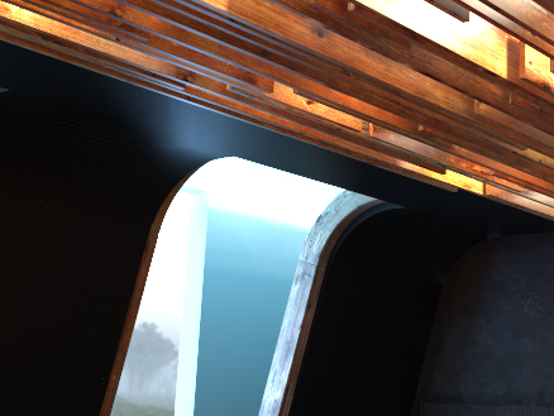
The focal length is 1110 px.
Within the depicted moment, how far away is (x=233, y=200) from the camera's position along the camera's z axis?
904cm

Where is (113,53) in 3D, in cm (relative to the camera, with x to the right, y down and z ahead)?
(-61, -57, 411)

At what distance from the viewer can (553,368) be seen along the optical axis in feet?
27.5

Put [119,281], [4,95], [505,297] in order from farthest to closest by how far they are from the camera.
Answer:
[505,297]
[119,281]
[4,95]

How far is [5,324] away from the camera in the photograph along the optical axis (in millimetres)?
6028

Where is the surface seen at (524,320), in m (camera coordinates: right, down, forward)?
(1.92, 0.87, 8.60)

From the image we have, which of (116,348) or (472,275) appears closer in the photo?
(116,348)

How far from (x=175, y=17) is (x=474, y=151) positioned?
2.10m

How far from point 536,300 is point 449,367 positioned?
933 millimetres

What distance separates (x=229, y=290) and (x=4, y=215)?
130 inches

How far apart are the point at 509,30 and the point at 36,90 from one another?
242 cm

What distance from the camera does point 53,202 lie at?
6.08 meters

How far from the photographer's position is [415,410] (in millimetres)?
9105

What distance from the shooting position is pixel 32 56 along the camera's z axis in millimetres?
4591

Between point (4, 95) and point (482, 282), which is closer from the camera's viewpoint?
point (4, 95)

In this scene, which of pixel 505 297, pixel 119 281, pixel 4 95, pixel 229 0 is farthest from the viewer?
pixel 505 297

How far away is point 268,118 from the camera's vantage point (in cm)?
500

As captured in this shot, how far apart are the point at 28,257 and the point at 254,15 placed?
2.83m

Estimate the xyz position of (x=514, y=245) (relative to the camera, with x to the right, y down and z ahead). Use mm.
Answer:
(1880, 298, 8756)

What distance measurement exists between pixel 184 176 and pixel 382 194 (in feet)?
4.58

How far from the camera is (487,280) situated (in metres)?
8.86

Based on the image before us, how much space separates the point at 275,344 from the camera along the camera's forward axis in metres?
9.32

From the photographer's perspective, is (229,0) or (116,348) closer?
(229,0)
